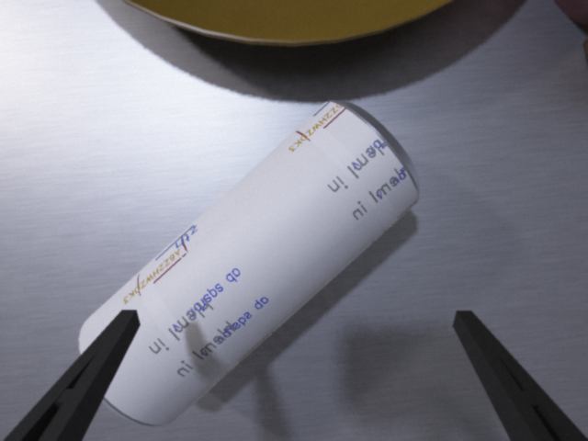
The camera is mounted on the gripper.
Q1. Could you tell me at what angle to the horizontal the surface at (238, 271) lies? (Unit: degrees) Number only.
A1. 2

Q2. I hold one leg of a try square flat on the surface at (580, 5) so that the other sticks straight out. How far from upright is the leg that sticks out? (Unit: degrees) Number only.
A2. 89

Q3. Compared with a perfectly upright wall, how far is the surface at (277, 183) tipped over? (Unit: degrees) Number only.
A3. 58

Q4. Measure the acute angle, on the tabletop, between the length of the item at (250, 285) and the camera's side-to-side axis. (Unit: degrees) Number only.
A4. 42

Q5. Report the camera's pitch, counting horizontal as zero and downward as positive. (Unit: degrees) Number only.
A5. 89

